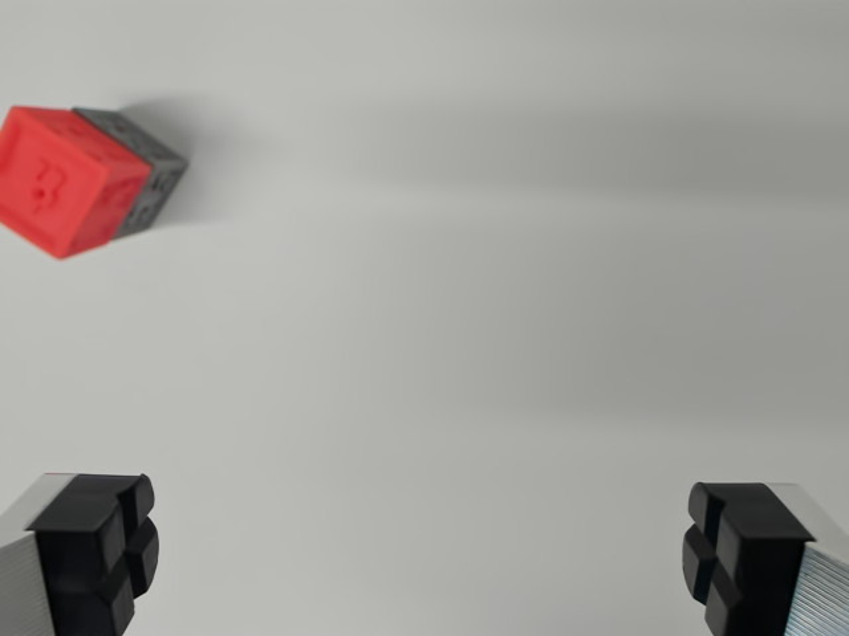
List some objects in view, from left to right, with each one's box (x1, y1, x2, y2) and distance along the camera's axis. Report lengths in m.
red block: [0, 107, 151, 258]; 0.328 m
gray block: [73, 109, 188, 238]; 0.397 m

